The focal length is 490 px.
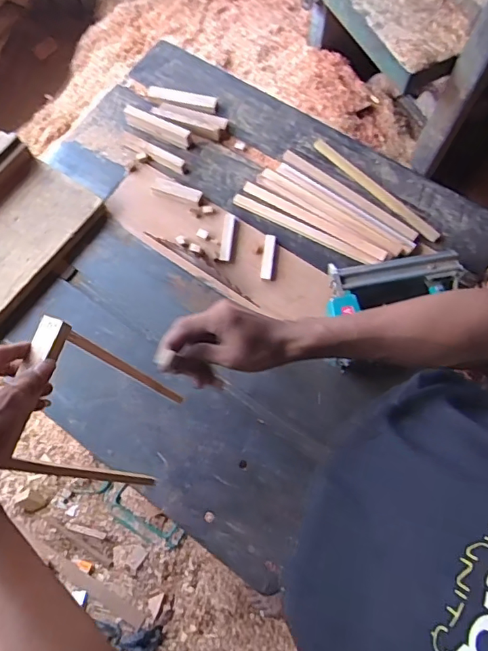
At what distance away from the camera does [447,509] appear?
1.057 ft

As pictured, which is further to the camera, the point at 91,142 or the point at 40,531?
the point at 40,531

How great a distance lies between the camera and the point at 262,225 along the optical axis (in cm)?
85.4

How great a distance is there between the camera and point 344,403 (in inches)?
29.71

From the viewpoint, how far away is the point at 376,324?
1.581 feet

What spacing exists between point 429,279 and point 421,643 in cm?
59.2

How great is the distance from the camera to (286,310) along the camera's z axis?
0.813 meters

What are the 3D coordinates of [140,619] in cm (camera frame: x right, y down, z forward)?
(-27.1, 77.1, 127.6)

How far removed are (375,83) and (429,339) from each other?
136.5 centimetres

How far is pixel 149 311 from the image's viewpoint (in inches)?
32.22

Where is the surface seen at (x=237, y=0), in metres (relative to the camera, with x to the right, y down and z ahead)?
(-0.026, -1.343, 2.012)

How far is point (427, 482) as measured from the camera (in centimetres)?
36.2

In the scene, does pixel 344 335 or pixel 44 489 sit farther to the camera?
pixel 44 489

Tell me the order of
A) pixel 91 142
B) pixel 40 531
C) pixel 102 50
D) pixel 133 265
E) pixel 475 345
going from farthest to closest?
pixel 102 50, pixel 40 531, pixel 91 142, pixel 133 265, pixel 475 345

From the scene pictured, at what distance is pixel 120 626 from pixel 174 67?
1.354 metres

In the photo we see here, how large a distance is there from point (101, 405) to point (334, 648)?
1.703 ft

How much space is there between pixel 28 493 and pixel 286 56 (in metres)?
1.674

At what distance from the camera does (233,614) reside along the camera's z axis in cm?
125.9

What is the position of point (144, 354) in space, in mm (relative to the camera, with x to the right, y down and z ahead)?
(-164, 47, 801)

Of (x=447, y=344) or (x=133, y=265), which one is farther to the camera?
(x=133, y=265)

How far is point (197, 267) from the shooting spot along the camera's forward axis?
82.9 cm

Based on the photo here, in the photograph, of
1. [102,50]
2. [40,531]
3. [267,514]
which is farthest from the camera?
[102,50]

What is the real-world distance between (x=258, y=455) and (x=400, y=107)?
52.98 inches
